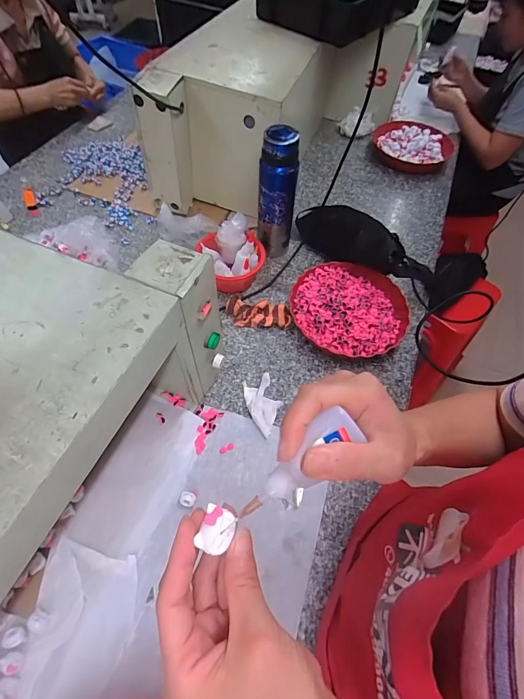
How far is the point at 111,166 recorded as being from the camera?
100.6 centimetres

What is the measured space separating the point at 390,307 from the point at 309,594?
55.5cm

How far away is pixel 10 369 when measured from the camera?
356 mm

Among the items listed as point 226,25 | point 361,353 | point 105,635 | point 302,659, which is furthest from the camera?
point 226,25

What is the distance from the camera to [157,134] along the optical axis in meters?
0.75

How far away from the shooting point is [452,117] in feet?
4.02

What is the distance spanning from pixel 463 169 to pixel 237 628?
147.3cm

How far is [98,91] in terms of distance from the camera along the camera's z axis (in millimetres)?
1199

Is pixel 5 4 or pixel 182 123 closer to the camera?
pixel 182 123

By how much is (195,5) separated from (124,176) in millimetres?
937

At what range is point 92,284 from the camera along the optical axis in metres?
0.42

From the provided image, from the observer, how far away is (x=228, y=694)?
0.17 m

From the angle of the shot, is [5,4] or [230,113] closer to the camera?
[230,113]

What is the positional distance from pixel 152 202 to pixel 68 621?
0.86 metres

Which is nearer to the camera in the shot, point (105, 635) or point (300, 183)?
point (105, 635)

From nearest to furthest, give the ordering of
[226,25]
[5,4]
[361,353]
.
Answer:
[361,353] → [226,25] → [5,4]

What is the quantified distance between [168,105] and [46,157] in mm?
590

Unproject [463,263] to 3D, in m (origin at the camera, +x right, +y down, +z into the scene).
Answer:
(0.662, -0.283, 1.154)

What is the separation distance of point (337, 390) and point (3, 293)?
0.41 metres

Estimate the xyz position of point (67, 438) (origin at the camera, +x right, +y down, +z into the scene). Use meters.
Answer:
(-0.180, 0.082, 0.325)

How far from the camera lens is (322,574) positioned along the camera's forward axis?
0.52 m

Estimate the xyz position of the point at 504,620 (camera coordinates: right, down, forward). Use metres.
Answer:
(0.124, 0.139, 0.181)

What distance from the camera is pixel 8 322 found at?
15.26 inches
